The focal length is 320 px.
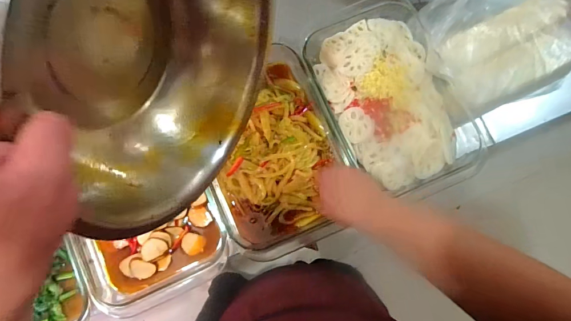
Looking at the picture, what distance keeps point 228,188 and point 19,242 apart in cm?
41.3

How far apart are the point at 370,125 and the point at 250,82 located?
0.233 meters

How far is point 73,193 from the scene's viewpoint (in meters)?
0.200

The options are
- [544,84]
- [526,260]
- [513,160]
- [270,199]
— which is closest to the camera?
[526,260]

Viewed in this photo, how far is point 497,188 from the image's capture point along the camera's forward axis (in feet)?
5.277

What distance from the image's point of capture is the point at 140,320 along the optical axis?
135.5 cm

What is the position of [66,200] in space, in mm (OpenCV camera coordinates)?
(-133, 24, 196)

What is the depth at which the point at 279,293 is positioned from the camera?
1.498 ft

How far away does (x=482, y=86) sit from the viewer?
1.926 ft

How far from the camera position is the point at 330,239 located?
1.410m

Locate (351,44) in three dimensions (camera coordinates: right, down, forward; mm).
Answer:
(126, -221, 617)

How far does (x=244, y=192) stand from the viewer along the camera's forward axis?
582 mm

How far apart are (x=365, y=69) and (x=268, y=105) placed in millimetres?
191

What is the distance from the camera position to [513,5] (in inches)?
25.15

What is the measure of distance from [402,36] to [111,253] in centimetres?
67.9

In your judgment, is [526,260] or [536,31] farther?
[536,31]

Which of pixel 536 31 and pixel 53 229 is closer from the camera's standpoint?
pixel 53 229

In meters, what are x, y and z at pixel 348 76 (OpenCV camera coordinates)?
(0.117, -0.156, 0.598)

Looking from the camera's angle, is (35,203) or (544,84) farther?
(544,84)

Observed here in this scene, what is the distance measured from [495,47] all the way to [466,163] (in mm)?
222

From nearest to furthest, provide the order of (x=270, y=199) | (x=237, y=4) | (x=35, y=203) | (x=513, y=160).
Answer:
1. (x=35, y=203)
2. (x=237, y=4)
3. (x=270, y=199)
4. (x=513, y=160)

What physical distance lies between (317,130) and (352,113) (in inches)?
2.74

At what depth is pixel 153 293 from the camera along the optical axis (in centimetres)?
58.0
